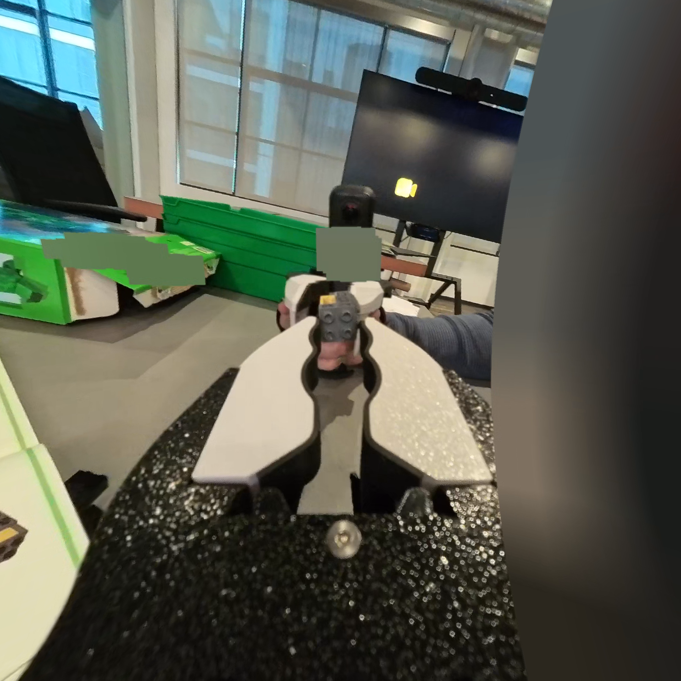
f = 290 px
Q: Is the blue-grey sleeve at (x=442, y=331) nearer to the point the photo was taken from than the spot at (x=36, y=197)?
A: yep
Q: What's the length of the vector from the blue-grey sleeve at (x=442, y=331) to the dark monitor at (x=431, y=154)? Round it. Reply in plain English.
A: About 269 cm.
Q: quick check: the spot at (x=366, y=156) or the spot at (x=72, y=445) closer to cam? Reply in plain English.
A: the spot at (x=72, y=445)
Q: Give me the range from the camera to the lego assembly at (x=338, y=324). Round it. Reply in plain English.
A: Depth: 13 cm.
